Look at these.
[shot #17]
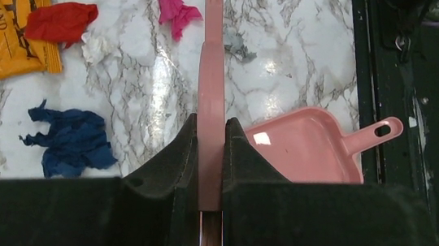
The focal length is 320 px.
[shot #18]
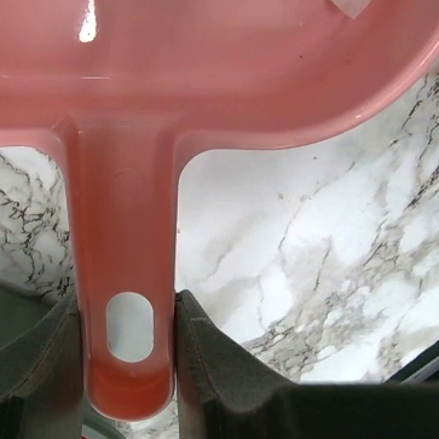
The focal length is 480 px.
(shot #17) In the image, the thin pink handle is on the right.
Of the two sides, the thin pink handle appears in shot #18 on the left.
